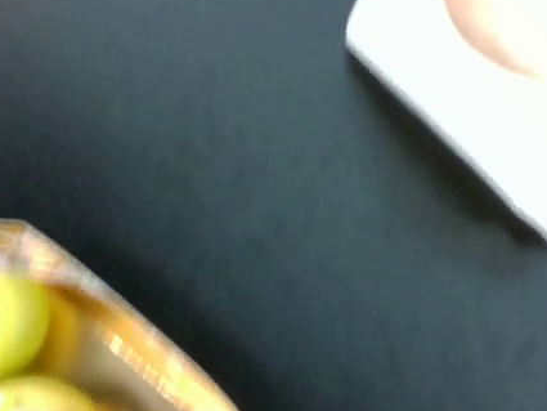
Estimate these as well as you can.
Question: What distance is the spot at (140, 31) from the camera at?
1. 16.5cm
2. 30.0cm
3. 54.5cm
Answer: 3

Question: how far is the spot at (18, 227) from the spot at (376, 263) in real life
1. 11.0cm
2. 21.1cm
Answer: 2

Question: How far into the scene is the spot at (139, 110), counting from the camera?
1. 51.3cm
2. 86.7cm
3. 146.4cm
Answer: 1

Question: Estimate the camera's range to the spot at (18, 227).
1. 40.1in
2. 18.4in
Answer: 2

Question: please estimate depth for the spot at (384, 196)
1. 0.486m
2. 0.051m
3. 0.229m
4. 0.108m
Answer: 1

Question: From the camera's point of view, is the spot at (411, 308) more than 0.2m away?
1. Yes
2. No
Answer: 1

